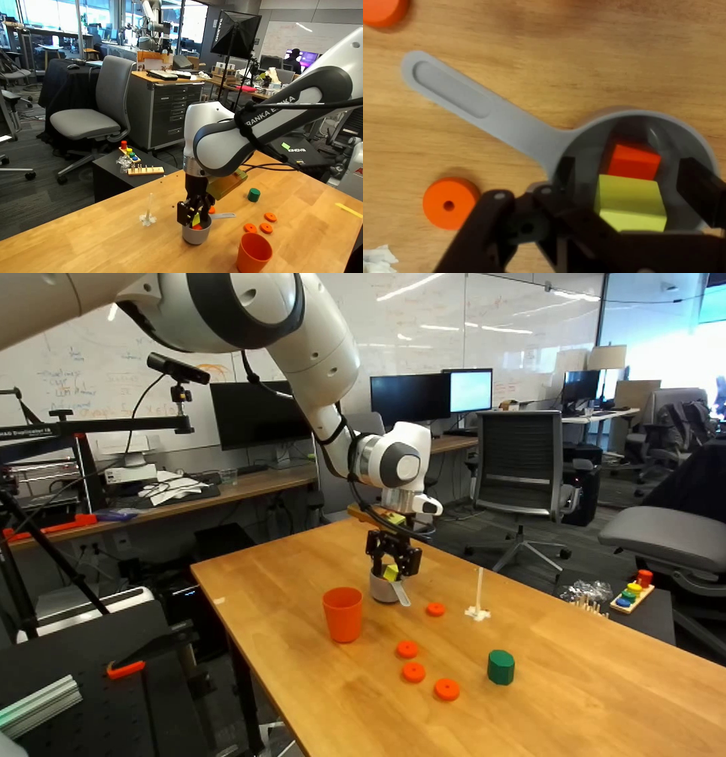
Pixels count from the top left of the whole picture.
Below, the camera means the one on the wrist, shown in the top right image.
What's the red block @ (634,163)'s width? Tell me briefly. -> About 19mm across.
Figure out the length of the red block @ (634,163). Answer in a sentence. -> It measures roughly 29mm.
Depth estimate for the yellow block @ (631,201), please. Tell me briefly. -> 151mm.
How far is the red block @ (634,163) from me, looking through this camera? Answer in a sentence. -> The depth is 169mm.
